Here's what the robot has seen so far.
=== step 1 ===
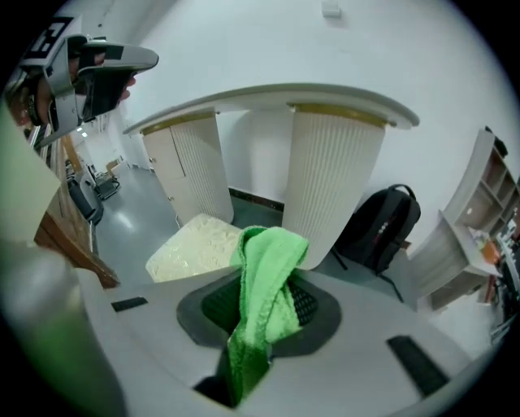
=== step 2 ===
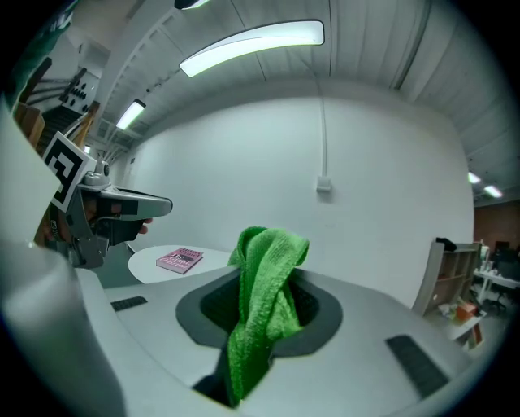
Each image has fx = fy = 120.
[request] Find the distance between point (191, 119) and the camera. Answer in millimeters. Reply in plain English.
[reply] The camera is 1267 millimeters from point (191, 119).
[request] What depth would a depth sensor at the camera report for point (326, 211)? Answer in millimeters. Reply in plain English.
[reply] Around 701 millimeters.
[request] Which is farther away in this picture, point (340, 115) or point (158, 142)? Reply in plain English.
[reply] Looks like point (158, 142).
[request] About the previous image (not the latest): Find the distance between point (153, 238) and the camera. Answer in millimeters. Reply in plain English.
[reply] It's roughly 786 millimeters from the lens.
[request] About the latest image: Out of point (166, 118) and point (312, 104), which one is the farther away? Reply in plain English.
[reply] Point (166, 118).
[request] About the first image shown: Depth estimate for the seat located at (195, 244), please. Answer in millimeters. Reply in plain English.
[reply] That's 294 millimeters.
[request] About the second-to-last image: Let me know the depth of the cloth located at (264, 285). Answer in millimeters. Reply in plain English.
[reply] Roughly 80 millimeters.
